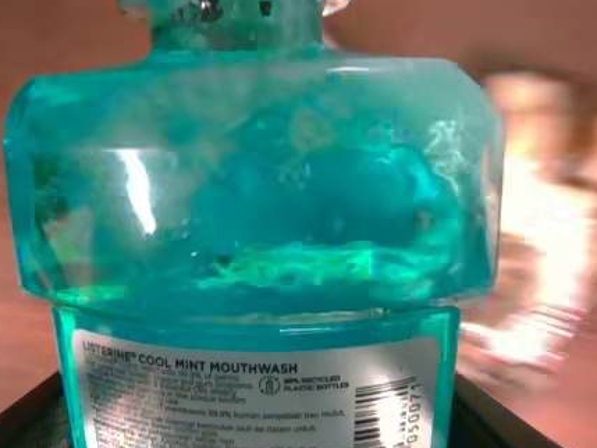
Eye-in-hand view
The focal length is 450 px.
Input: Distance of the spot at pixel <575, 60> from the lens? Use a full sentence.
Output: The camera sees the spot at pixel <575, 60> at a depth of 36.7 centimeters.
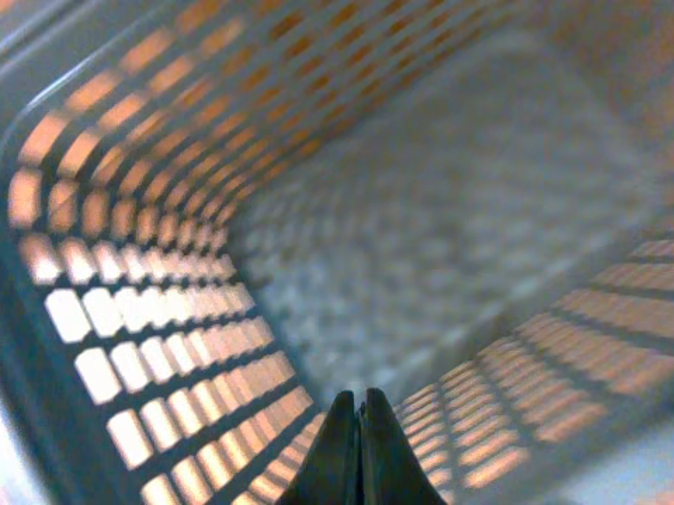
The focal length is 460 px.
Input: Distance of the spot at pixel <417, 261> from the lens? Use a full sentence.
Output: The camera sees the spot at pixel <417, 261> at a depth of 41.0 centimeters.
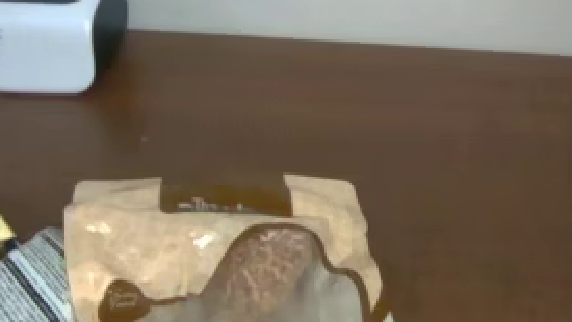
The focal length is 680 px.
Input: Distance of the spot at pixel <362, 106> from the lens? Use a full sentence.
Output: The camera sees the spot at pixel <362, 106> at a depth of 52.1 centimeters.
